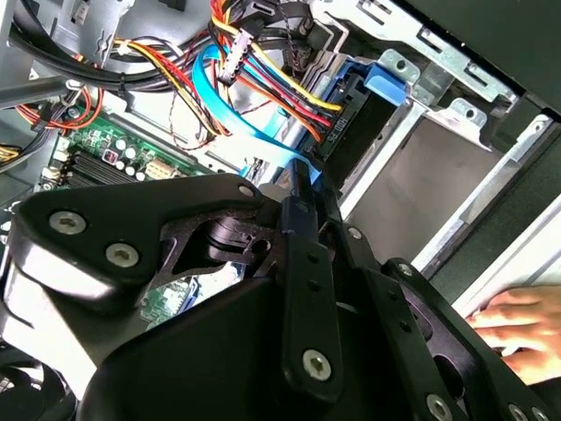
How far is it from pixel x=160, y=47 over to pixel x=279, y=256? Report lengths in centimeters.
23.2
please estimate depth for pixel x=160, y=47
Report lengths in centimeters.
26.6
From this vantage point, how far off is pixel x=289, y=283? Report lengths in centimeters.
8.1
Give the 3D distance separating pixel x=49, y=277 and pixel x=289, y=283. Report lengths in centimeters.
4.7
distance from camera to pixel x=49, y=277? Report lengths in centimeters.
6.7
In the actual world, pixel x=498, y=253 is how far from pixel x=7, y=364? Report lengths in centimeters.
39.1
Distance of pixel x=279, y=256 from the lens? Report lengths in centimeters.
9.5
